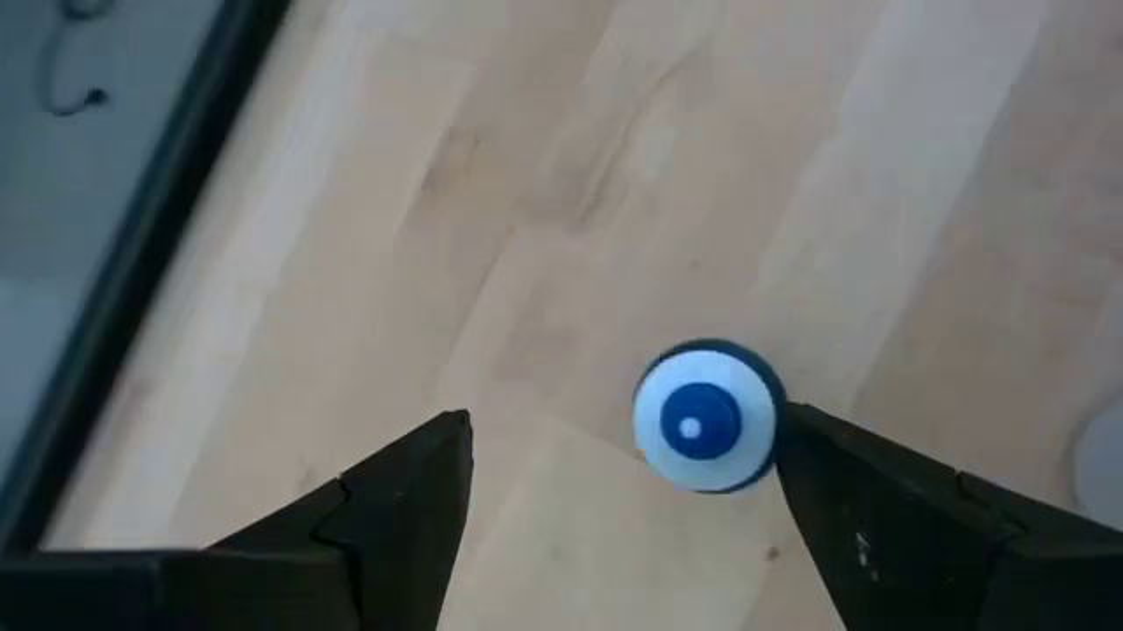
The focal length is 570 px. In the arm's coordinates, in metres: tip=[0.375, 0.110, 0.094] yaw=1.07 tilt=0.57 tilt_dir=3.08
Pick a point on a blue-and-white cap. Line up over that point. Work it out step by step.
Blue-and-white cap: at (706, 416)
Spot straight below the gripper: (670, 418)
Error right in the picture ≈ 0.017 m
Error up in the picture ≈ 0.000 m
Picture right, in the arm's axes = (cos(yaw), sin(yaw)) = (cos(1.07), sin(1.07)) = (0.480, 0.877)
Picture up, in the arm's axes = (-sin(yaw), cos(yaw)) = (-0.877, 0.480)
Move = error right × picture right + error up × picture up = 0.017 × (0.480, 0.877) + 0.000 × (-0.877, 0.480) = (0.008, 0.015) m
New position = tip + move = (0.375, 0.110) + (0.008, 0.015) = (0.383, 0.125) m
Distance to move = √(0.008² + 0.015²) = 0.017 m
Lined up before moving (within 0.02 m)? 0.017 < 0.02, so yes
